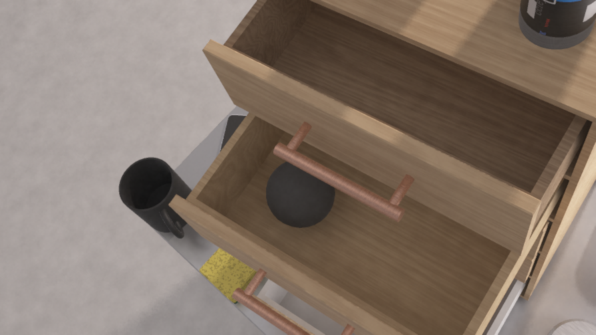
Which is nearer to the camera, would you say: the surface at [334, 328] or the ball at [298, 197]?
the ball at [298, 197]
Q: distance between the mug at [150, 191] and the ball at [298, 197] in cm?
about 51.6 cm
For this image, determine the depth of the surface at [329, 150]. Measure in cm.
about 58.4 cm
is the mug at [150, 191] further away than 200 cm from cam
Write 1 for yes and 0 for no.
0
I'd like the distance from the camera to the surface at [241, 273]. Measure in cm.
about 97.9 cm
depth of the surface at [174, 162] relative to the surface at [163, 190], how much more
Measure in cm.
about 83.3 cm
